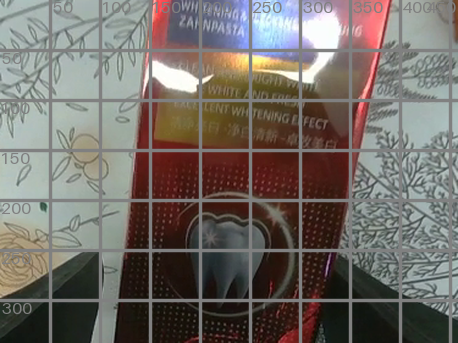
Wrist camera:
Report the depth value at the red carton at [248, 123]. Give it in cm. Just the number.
11.2

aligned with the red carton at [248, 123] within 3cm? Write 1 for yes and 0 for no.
0

